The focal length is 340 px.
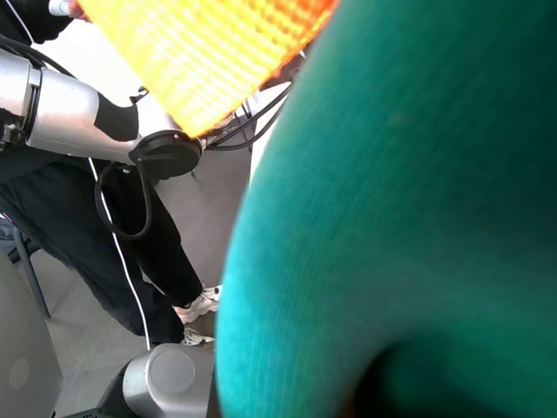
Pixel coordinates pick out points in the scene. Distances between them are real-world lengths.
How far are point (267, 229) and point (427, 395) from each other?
4.6 cm

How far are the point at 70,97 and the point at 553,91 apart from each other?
13.77 inches

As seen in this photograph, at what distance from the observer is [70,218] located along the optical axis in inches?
31.25

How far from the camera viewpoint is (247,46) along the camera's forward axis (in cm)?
9.8

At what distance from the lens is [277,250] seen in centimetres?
5.3

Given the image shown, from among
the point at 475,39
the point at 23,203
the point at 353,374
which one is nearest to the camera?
the point at 475,39

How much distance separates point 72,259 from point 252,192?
3.031 feet

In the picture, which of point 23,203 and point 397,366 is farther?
point 23,203

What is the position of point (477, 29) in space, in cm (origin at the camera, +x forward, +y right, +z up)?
(4.2, 2.5, 2.2)

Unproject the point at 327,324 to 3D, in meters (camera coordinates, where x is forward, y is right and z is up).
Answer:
(0.057, 0.009, -0.019)

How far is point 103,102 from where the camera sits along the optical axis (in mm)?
320

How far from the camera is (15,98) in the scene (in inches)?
11.14

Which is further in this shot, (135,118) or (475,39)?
(135,118)

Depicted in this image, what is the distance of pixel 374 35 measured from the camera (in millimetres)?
43

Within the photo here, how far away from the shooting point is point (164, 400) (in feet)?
1.146

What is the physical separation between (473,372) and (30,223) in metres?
0.929

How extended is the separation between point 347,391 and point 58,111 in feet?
1.095

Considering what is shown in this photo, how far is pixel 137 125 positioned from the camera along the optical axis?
1.110ft

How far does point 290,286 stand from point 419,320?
0.024 meters

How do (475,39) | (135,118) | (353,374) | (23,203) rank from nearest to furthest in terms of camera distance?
(475,39)
(353,374)
(135,118)
(23,203)

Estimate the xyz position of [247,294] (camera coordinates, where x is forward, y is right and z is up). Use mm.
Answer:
(56, -4, -14)

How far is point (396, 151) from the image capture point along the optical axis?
4.7cm

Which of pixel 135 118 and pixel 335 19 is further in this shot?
pixel 135 118
